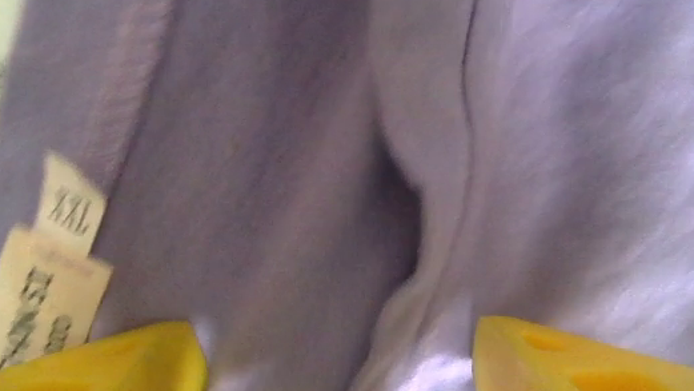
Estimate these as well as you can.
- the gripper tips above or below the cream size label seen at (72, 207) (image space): below
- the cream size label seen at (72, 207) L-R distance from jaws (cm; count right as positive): -4.0
